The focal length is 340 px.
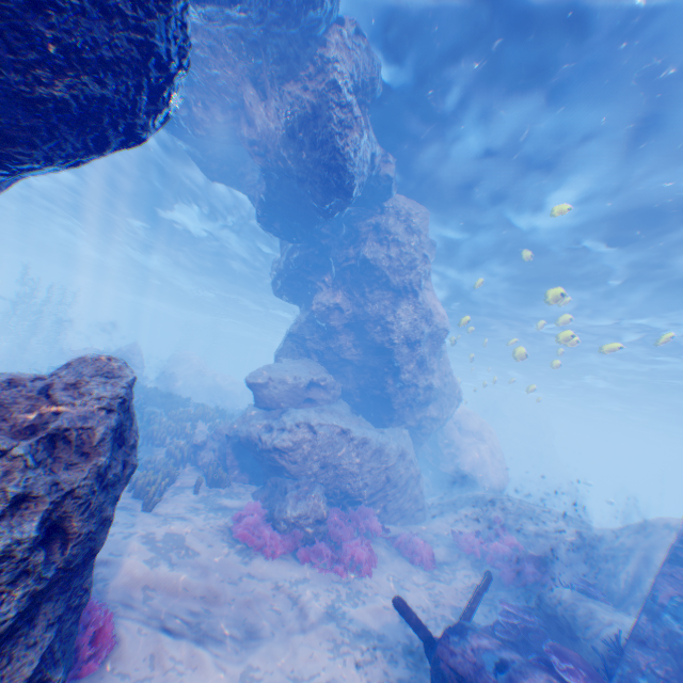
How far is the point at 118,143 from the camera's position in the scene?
3.89 meters

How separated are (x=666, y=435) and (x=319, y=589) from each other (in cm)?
6330

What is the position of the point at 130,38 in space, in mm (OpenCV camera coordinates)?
(-2034, -2919, 3295)

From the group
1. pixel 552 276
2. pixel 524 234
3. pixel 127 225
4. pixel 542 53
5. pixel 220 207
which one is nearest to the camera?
pixel 542 53

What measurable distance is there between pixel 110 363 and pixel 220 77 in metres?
8.01

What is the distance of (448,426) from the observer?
21375 millimetres

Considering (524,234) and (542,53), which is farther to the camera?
(524,234)

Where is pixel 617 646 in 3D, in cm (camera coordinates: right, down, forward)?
(513, 567, 636)

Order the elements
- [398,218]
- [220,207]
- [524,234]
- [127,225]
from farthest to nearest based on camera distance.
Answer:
[127,225] > [220,207] > [524,234] > [398,218]

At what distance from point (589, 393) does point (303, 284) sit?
37.0 m

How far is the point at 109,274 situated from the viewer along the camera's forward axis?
44344mm

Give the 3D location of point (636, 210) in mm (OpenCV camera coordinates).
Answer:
(9970, -4417, 11539)

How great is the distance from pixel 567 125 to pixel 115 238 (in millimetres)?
32468

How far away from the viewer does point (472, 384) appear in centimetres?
5119

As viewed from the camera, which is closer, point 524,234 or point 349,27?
point 349,27

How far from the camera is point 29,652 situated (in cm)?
291

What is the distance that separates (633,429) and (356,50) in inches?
2547

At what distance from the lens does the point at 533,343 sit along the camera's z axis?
1052 inches

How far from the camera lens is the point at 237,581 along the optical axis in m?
7.45

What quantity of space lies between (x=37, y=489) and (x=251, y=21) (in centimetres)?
877

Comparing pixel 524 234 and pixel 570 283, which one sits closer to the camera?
pixel 524 234

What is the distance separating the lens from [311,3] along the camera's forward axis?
7027 millimetres

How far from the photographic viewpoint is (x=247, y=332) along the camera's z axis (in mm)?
60500
